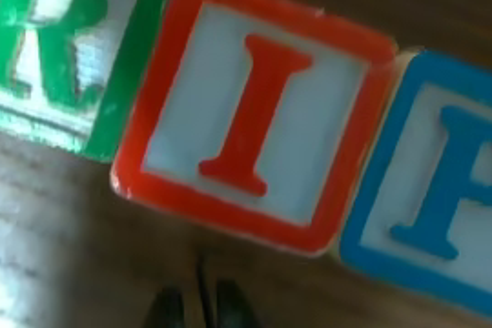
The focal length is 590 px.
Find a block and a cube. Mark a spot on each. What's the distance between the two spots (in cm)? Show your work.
Block: pixel (266, 81), depth ≈ 7.5 cm
Cube: pixel (31, 30), depth ≈ 7.3 cm
Difference in the image plane ≈ 3.0 cm
Depth difference = 7.5 - 7.3 = 0.2 cm
Straight-line distance = √(difference in the image plane² + depth difference²) = √(3.0² + 0.2²) = 3.0 cm
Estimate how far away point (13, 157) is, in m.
0.10
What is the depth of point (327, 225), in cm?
7.6
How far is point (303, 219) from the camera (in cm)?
7.6
